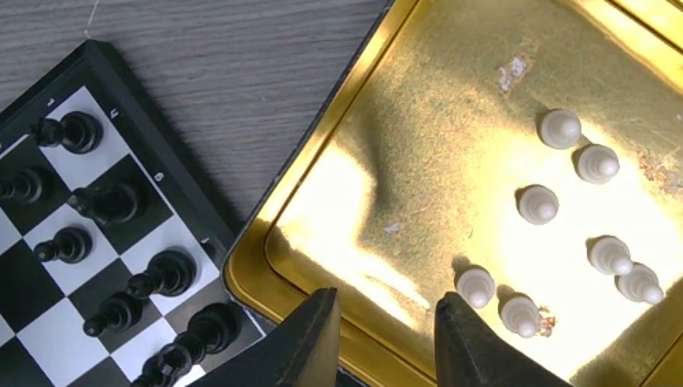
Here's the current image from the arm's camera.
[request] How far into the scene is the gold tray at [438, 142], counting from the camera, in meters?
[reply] About 0.245 meters.
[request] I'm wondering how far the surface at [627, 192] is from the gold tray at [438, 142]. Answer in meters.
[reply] Roughly 0.080 meters in a straight line.
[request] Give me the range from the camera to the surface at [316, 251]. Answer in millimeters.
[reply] Close to 259 millimeters.
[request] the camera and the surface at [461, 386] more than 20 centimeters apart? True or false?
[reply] false
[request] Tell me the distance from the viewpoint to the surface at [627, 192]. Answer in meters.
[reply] Depth: 0.232 meters.
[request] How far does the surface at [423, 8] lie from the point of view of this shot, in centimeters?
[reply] Its depth is about 24.1 centimeters.
